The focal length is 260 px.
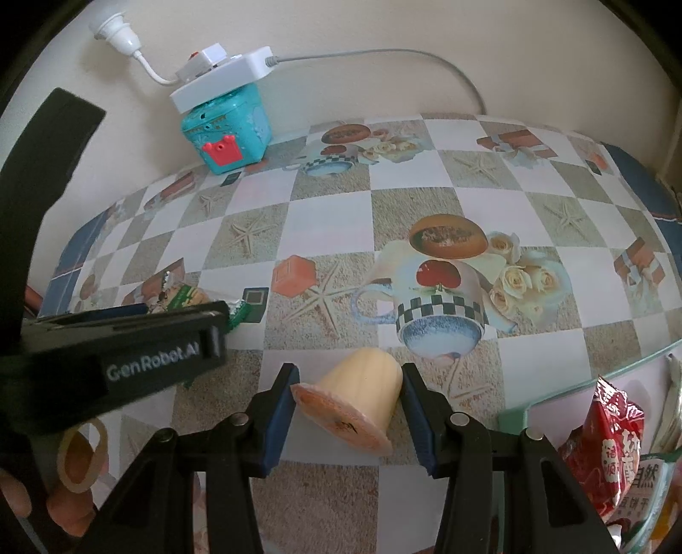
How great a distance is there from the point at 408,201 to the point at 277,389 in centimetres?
15.5

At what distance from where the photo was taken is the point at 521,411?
0.079 m

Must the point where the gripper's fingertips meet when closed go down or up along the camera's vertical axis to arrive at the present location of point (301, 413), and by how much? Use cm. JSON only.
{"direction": "down", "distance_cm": 2.1}

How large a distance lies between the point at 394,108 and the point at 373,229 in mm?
202

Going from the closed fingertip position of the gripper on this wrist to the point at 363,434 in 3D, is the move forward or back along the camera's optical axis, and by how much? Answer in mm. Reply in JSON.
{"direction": "back", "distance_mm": 42}

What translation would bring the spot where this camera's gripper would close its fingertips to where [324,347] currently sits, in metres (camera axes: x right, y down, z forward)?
(-0.013, -0.011, 0.009)

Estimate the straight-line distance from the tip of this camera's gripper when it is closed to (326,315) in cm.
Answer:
3.5

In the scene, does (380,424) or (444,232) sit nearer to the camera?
(380,424)

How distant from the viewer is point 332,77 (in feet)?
0.706

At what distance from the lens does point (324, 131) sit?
0.833 ft

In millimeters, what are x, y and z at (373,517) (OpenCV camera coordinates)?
(13, 104, 93)

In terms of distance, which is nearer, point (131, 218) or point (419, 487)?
point (419, 487)

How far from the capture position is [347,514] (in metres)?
0.095

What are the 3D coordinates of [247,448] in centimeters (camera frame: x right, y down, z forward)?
(-2.8, 4.3, 6.3)

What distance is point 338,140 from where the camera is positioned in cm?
23.9

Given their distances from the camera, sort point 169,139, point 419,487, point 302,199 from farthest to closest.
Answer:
1. point 169,139
2. point 302,199
3. point 419,487

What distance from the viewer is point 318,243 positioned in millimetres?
173

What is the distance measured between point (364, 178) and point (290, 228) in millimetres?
75

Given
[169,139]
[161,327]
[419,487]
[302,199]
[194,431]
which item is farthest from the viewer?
[169,139]

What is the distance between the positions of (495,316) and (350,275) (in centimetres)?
8.9

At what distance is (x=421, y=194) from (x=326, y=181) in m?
0.080

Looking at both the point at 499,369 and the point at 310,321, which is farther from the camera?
the point at 310,321

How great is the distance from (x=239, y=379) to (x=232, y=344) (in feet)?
0.078

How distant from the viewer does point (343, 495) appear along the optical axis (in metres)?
0.101

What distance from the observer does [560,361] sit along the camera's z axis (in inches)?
4.26

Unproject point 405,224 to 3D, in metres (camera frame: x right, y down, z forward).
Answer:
(0.040, -0.051, 0.169)

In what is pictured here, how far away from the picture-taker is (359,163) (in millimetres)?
211
